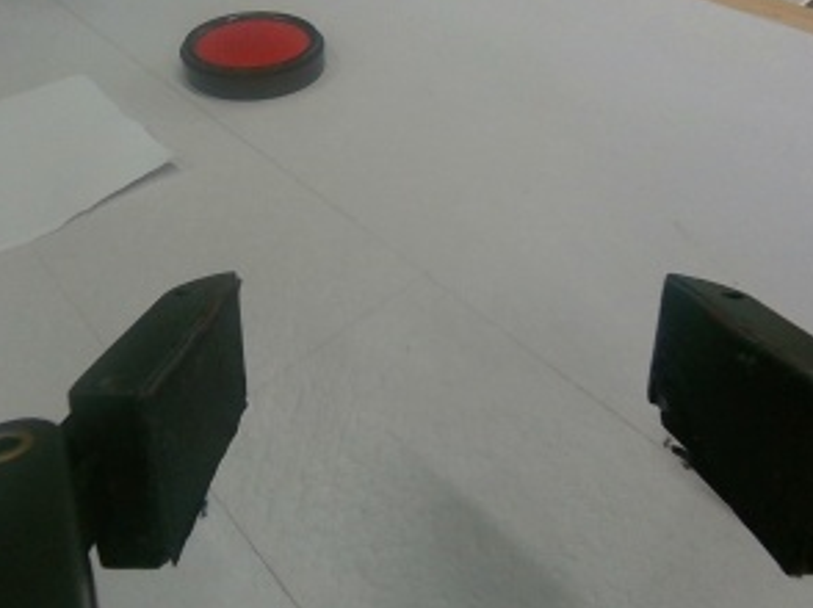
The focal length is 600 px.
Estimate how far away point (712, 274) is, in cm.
20.3
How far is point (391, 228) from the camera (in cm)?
21.7
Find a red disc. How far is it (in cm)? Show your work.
Position in the image: (250, 42)
Opposite edges: (194, 44), (311, 44)
Size in the image = 311 - 194 = 117 px
True size ≈ 5.6 cm
Distance = focal length * true size / size in the image = 600 * 5.6 / 117 = 28.7 cm
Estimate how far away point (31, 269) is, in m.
0.201
